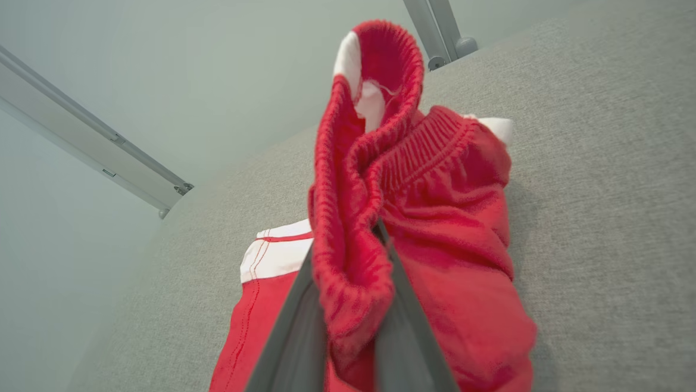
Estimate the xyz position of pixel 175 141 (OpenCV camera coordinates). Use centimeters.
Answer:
(-51.6, -16.3, 85.7)

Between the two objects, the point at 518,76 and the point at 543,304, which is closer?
the point at 543,304

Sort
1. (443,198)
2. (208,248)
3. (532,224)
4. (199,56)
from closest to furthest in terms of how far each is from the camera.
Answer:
(443,198)
(532,224)
(208,248)
(199,56)

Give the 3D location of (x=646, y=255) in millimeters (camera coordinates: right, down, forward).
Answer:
(138, 27, 134)

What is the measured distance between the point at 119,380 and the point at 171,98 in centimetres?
65.1

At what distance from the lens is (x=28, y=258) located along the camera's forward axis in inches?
24.72

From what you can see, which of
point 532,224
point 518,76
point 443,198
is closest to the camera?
point 443,198

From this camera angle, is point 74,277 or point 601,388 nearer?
point 601,388

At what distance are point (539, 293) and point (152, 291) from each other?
1.485ft

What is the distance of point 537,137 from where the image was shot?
0.201m

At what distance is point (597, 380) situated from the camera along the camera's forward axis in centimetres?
12.1

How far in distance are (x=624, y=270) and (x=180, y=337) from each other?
0.362m

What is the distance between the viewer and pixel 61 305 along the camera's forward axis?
2.133 ft

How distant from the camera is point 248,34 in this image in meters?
0.587

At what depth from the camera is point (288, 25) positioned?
0.567m

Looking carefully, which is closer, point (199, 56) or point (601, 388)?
point (601, 388)

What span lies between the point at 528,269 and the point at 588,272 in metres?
0.026

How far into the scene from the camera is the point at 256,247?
0.298 meters

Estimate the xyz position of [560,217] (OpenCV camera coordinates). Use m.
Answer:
(0.117, 0.012, 0.164)

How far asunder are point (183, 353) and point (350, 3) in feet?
1.915

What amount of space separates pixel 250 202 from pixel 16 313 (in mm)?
675

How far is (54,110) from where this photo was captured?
30.34 inches

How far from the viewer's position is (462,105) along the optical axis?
0.266m
